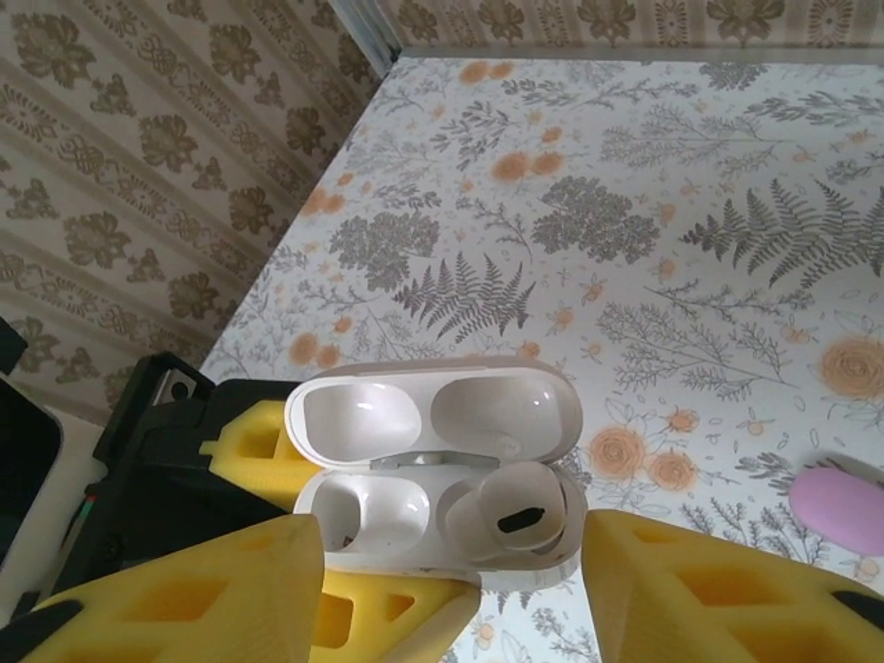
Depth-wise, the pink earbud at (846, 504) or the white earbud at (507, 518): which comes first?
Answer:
The white earbud is in front.
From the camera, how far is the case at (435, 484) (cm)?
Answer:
Estimated at 10.8 cm.
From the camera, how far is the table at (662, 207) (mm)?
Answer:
Approximately 484 mm.
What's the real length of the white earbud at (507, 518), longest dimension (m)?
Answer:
It's 0.022 m long.
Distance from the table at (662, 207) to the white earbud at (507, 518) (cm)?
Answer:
My estimate is 45.2 cm.
